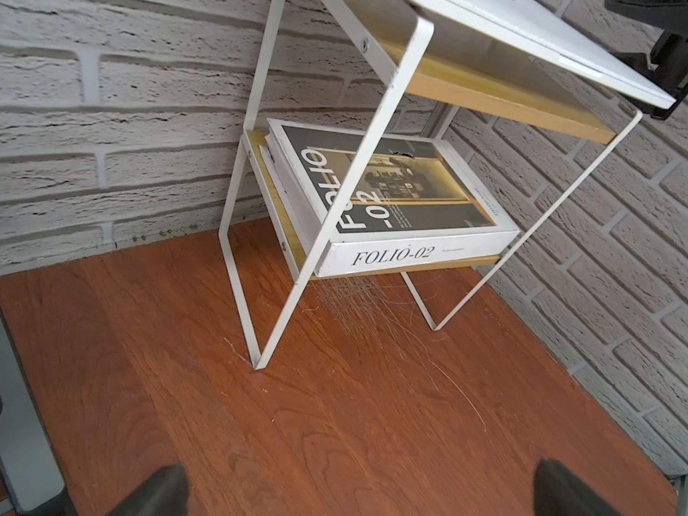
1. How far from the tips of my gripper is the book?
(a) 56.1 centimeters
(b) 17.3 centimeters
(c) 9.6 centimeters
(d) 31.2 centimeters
(d)
